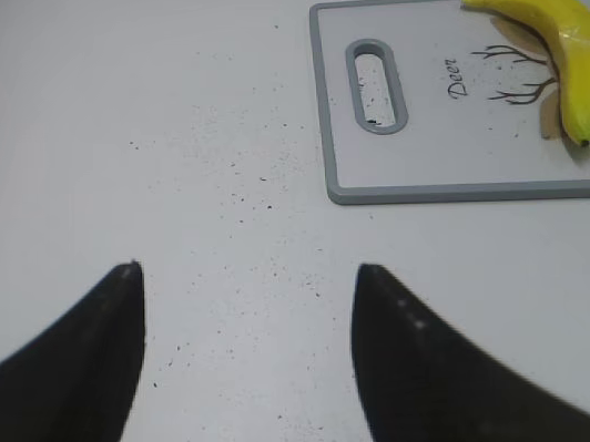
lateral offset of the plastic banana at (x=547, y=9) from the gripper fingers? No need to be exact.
24 cm to the right.
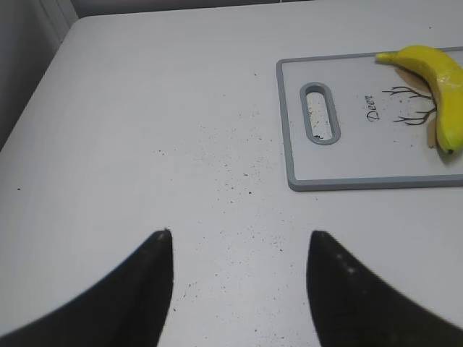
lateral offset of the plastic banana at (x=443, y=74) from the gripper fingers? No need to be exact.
24 cm to the right.
